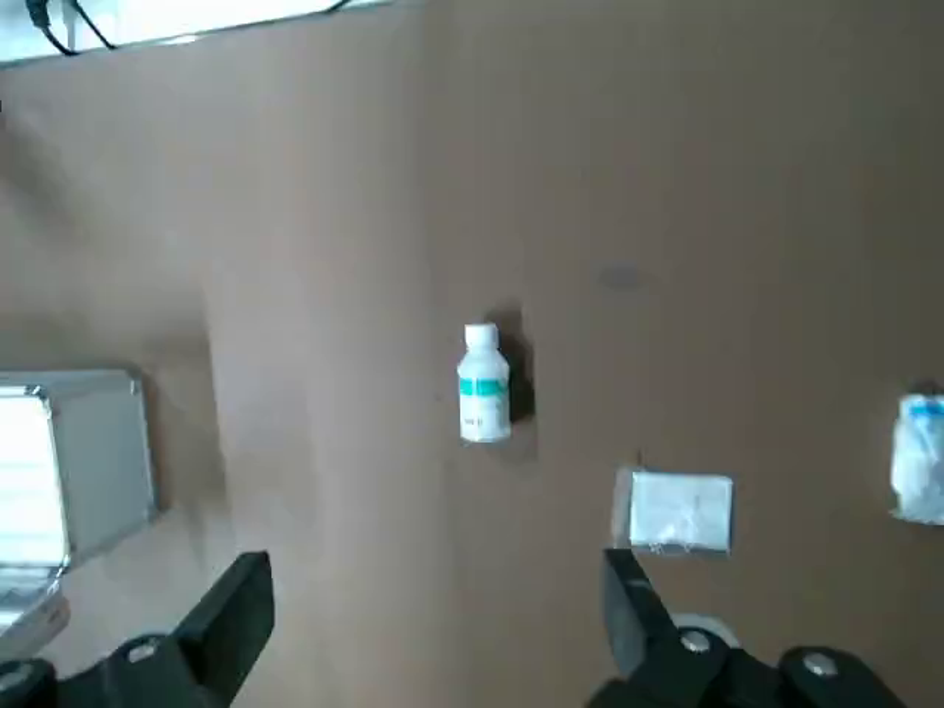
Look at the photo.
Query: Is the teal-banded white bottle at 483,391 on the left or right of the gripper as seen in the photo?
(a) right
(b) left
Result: (a) right
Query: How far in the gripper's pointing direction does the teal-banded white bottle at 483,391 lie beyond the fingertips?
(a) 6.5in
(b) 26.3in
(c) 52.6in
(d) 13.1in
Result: (d) 13.1in
